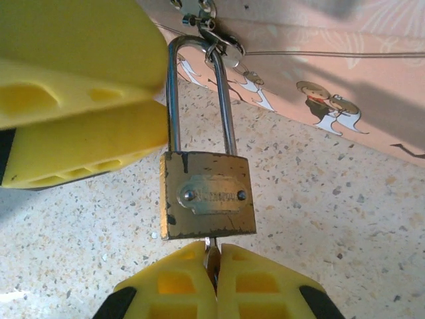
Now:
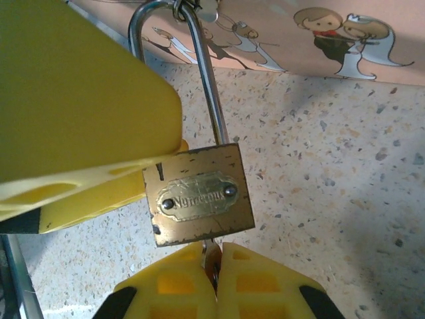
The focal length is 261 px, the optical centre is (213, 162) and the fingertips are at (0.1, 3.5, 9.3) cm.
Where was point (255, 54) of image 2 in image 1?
[254, 93]
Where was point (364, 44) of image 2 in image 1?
[340, 113]
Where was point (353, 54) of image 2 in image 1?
[330, 117]
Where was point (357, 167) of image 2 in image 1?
[319, 197]
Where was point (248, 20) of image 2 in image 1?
[260, 73]
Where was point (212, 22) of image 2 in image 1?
[231, 66]
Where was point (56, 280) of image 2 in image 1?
[8, 263]
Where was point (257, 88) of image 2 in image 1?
[248, 118]
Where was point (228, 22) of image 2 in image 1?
[242, 68]
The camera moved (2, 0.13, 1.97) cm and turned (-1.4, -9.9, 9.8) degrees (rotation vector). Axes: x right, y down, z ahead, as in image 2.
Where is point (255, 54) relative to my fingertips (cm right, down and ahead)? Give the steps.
Same point in image 1: (254, 93)
Lens distortion: small
Corrected for the turn = (254, 93) rotated by (1.4, 9.9, -9.8) degrees = (288, 73)
Parallax in x = 288 - 255 = 33 px
Pixels from centre = 288 - 213 = 75 px
Depth = (focal length * move right - pixels from centre * move ahead) / parallax = (261 * 2 - 75 * 1.97) / 33 = (522 - 147.75) / 33 = 374.25 / 33 = 11.3 cm
Right of the camera = (x - centre x) * depth / focal length = (255 - 213) * 11.3 / 261 = 1.8 cm
Down from the camera = (y - centre y) * depth / focal length = (54 - 162) * 11.3 / 261 = -4.7 cm
Offset = (right, down, depth) - fingertips = (1.8, -4.7, 11.3) - (0.1, 3.5, 9.3) = (1.7, -8.2, 2.0) cm
Is that point where the fingertips would close? no
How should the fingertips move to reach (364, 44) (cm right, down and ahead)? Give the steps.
Same point in image 1: (340, 113)
Lens distortion: small
Corrected for the turn = (340, 113) rotated by (1.4, 9.9, -9.8) degrees = (390, 73)
Parallax in y = 73 - 44 = 29 px
Pixels from centre = 73 - 162 = -89 px
Depth = (focal length * move down - pixels from centre * move ahead) / parallax = (261 * 0.13 - (-89) * 1.97) / 29 = (33.93 - (-175.33)) / 29 = 209.26 / 29 = 7.2 cm
Right of the camera = (x - centre x) * depth / focal length = (364 - 213) * 7.2 / 261 = 4.2 cm
Down from the camera = (y - centre y) * depth / focal length = (44 - 162) * 7.2 / 261 = -3.3 cm
Offset = (right, down, depth) - fingertips = (4.2, -3.3, 7.2) - (0.1, 3.5, 9.3) = (4.1, -6.8, -2.1) cm
Is that point where the fingertips would close? no
